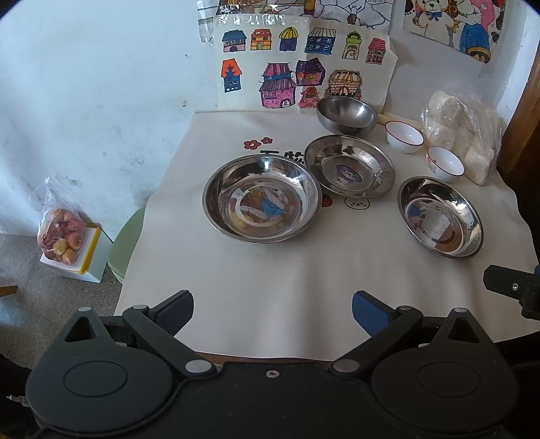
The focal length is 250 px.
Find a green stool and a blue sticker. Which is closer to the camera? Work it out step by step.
Green stool: at (124, 244), depth ≈ 64.1 cm
Blue sticker: at (346, 171), depth ≈ 42.0 cm
Comparison: 42.0 < 64.1
Closer: blue sticker
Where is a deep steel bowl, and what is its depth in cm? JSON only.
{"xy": [443, 220], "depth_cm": 35.1}
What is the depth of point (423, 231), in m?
0.339
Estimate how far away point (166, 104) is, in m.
0.514
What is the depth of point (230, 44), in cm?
39.7
